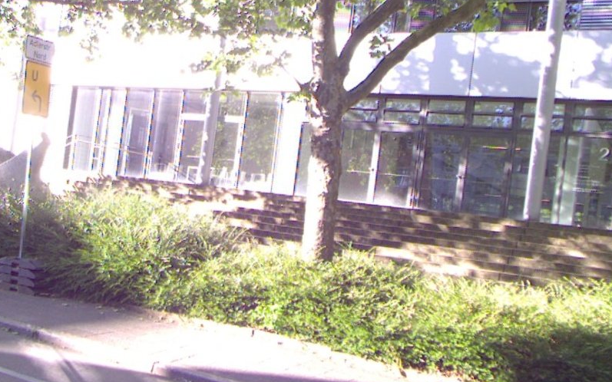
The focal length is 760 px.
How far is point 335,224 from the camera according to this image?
965cm

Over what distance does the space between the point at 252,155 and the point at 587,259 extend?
20435 millimetres

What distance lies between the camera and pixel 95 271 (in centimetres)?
1006

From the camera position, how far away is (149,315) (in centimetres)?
971

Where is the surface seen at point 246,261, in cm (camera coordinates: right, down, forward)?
(-82, 91, 1004)

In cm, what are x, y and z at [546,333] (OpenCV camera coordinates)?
(245, 143, 832)

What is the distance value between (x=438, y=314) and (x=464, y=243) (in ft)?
24.1

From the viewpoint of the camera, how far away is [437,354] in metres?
8.35

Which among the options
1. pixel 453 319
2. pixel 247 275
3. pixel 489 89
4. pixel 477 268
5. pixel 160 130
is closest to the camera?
pixel 453 319

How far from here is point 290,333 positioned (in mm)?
9010

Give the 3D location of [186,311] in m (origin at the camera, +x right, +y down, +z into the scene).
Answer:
(-1.54, 1.50, 9.65)

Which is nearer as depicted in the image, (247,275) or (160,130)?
(247,275)

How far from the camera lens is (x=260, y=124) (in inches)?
1331

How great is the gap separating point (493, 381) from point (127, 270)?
471 centimetres

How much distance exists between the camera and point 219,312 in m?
9.40

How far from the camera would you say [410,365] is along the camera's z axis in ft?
27.8

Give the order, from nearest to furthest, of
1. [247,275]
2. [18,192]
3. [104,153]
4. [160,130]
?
1. [247,275]
2. [18,192]
3. [104,153]
4. [160,130]

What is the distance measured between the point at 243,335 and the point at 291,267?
3.38 feet

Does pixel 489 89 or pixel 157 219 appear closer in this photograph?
pixel 157 219

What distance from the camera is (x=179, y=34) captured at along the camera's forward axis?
9859mm

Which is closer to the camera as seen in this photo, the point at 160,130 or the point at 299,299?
the point at 299,299

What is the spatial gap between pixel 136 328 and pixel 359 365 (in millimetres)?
2607

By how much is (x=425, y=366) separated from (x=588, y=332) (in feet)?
5.41
